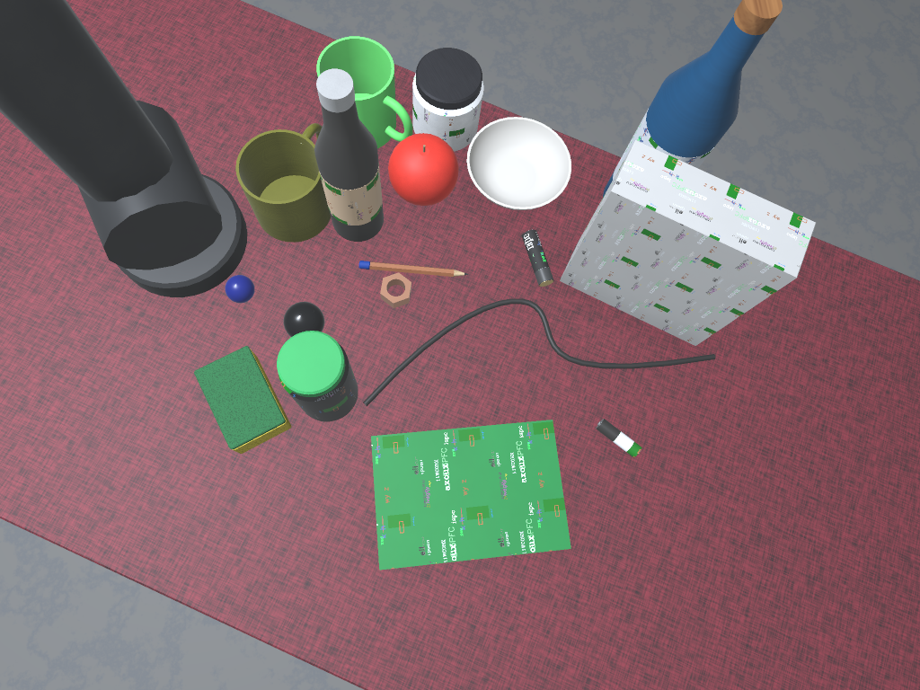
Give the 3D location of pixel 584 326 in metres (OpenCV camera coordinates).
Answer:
(0.142, -0.021, 0.723)

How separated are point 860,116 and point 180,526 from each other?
2120 mm

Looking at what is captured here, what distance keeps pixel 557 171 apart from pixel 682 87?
20.9 centimetres

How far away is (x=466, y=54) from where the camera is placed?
0.705 metres

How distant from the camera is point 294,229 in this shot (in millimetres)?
699

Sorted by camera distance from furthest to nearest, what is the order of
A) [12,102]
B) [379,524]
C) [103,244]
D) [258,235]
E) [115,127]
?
[258,235] > [379,524] > [103,244] > [115,127] > [12,102]

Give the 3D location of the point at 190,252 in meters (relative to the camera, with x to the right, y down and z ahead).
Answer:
(-0.272, -0.093, 0.640)

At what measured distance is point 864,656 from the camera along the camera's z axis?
0.642 meters

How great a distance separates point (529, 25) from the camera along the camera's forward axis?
190.1 centimetres

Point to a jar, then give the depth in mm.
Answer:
(317, 375), 553 mm

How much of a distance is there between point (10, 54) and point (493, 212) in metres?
0.486

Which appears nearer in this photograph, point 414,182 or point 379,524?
point 379,524

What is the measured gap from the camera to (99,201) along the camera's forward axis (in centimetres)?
55.7

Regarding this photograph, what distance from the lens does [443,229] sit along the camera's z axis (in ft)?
2.447

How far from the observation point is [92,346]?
677mm

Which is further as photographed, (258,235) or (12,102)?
(258,235)

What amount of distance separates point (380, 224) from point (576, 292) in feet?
0.785

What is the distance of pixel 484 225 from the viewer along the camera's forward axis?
0.751m
